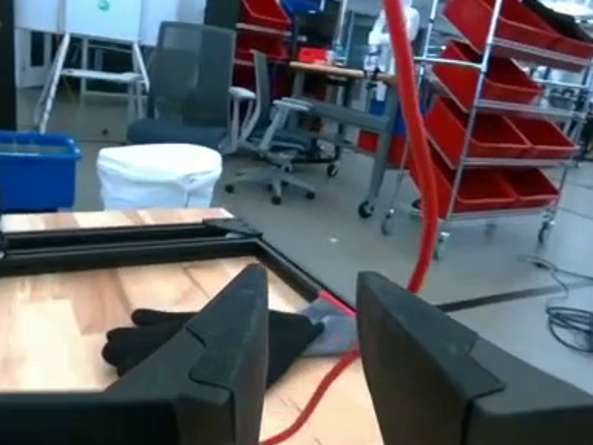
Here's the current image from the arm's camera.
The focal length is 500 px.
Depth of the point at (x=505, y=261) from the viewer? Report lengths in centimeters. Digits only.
308.8
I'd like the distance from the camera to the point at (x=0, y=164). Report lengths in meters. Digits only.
1.616
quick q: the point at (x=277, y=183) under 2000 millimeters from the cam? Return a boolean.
False
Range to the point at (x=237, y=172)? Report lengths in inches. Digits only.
150.6
